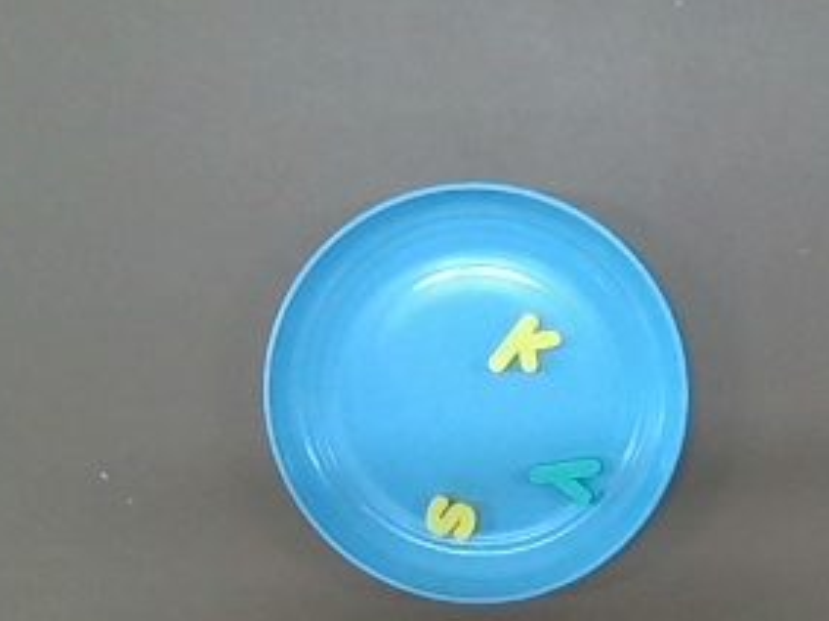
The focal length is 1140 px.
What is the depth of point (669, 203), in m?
0.54
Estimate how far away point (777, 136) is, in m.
0.53
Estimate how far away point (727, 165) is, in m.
0.53
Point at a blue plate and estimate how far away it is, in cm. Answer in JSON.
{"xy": [476, 367], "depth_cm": 54.4}
